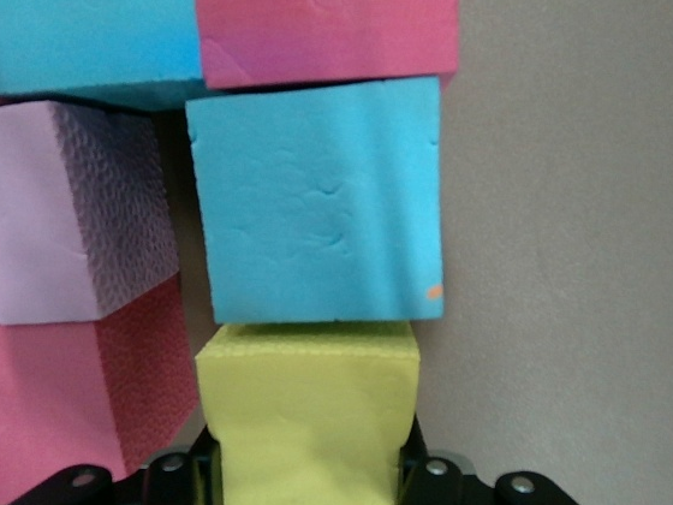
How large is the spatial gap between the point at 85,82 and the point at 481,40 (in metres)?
0.119

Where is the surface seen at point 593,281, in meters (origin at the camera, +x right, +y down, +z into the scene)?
(0.092, 0.011, 0.165)

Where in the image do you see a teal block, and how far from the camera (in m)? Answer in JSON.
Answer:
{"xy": [315, 200], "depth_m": 0.116}

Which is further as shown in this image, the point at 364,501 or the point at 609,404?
the point at 609,404

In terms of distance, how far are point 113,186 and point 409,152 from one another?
0.296ft

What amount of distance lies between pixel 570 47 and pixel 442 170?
0.182 ft

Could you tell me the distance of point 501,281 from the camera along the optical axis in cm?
16.9

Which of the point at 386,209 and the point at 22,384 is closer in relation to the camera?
the point at 386,209

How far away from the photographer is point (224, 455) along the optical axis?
5.09 inches

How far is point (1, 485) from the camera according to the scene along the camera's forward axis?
0.142m

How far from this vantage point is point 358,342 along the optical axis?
124 mm

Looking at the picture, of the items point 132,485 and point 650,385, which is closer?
point 132,485

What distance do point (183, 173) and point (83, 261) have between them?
0.201 ft

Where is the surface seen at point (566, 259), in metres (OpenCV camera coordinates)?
(0.082, 0.002, 0.164)

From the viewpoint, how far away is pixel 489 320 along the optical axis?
0.173 metres

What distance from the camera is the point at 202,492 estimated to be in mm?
112

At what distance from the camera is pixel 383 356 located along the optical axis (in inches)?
4.69

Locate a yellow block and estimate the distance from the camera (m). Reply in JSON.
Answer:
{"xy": [308, 422], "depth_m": 0.124}

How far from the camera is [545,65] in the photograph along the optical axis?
0.499ft
